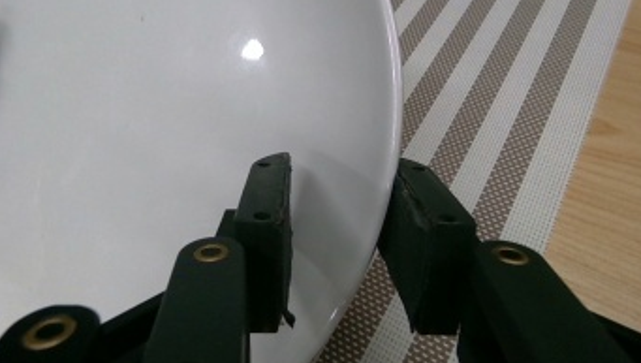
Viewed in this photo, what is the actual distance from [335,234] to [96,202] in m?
0.090

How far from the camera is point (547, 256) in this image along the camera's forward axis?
0.464 feet

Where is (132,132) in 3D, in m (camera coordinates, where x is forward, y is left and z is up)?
(0.136, 0.064, 0.017)

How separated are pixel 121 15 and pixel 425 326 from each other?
14.4cm

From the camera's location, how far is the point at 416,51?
20.7 cm

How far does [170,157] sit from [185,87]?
2.3cm

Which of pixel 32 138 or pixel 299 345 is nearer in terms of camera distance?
pixel 299 345

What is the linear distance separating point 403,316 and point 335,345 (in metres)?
0.024

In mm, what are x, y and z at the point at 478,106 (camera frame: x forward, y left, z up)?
(183, -69, 33)

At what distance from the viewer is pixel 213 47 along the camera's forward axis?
0.127 metres

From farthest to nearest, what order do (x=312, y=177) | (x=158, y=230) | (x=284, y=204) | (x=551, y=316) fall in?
1. (x=158, y=230)
2. (x=312, y=177)
3. (x=284, y=204)
4. (x=551, y=316)

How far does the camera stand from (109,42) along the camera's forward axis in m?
0.145

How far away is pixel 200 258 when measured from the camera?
0.069 metres

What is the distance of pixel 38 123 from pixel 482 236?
170 mm

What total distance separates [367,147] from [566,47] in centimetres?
15.9

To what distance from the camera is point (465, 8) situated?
0.732 feet

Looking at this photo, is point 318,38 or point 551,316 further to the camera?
point 318,38

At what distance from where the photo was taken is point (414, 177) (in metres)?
0.089

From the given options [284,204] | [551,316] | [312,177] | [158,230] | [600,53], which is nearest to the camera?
[551,316]

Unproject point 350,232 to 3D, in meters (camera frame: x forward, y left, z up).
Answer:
(0.092, -0.007, -0.011)

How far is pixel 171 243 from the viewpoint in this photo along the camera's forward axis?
4.80 inches

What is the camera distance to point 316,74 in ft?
0.343

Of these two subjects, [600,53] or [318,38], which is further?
[600,53]
